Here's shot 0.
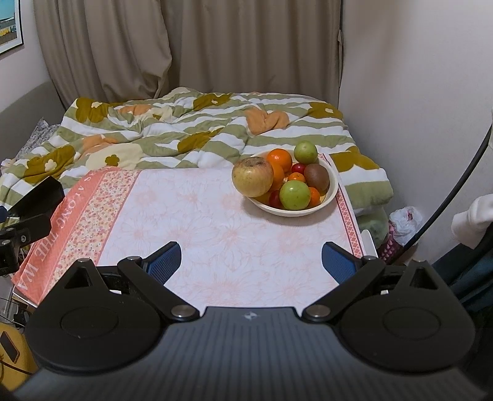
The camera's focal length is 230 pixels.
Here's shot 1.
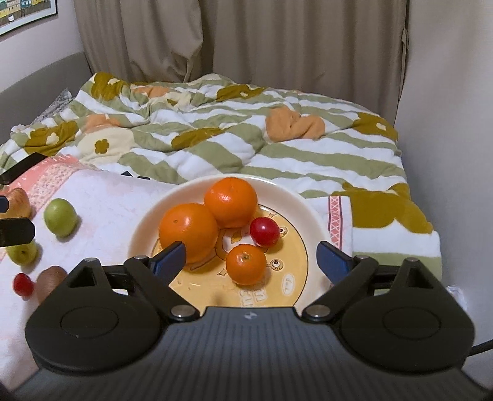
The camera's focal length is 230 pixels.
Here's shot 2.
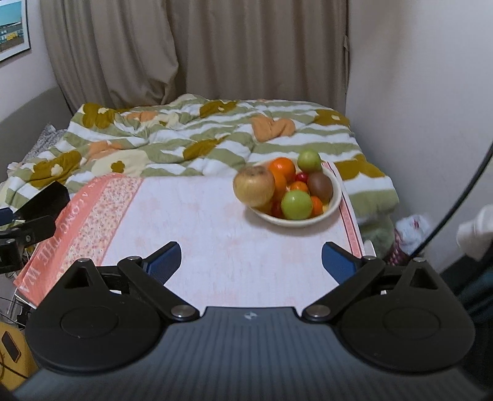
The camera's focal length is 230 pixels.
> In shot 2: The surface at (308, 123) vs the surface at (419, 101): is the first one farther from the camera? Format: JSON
{"result": true}
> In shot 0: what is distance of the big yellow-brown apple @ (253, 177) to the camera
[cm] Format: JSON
{"result_cm": 37.5}
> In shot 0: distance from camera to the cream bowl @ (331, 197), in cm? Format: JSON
{"result_cm": 40.1}
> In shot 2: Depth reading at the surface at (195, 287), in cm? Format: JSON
{"result_cm": 32.4}
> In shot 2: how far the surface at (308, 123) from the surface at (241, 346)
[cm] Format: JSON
{"result_cm": 115.1}
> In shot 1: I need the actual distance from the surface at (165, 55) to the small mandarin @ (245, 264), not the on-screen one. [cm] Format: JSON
{"result_cm": 142.2}
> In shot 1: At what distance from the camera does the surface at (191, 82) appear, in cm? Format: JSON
{"result_cm": 119.4}
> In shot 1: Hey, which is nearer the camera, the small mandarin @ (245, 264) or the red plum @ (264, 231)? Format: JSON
{"result": "small mandarin"}
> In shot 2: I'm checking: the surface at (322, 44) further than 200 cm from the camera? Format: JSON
{"result": false}
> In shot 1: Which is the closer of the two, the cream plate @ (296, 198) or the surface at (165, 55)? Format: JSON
{"result": "cream plate @ (296, 198)"}
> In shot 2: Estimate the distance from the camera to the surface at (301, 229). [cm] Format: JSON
{"result_cm": 40.2}
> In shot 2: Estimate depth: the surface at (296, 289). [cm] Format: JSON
{"result_cm": 31.4}
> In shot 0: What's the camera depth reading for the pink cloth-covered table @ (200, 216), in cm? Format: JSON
{"result_cm": 42.2}
